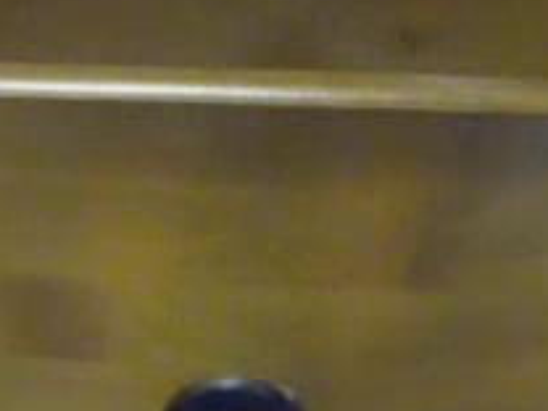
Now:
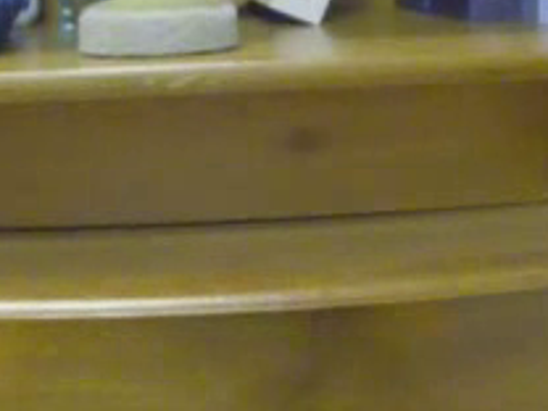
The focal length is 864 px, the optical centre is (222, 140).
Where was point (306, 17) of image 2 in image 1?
out of view
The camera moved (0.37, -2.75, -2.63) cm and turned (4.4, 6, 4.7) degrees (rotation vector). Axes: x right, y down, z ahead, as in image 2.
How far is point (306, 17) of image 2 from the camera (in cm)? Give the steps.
In image 1: out of view, so can't triangulate
Estimated depth ~ 52.6 cm
